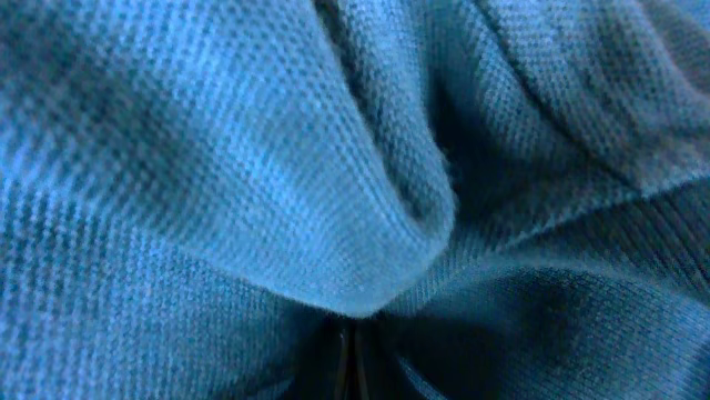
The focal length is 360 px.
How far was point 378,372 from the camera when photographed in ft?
0.204

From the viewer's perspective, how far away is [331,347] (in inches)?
2.85

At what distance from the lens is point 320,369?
0.064 meters

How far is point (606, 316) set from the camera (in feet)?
0.287
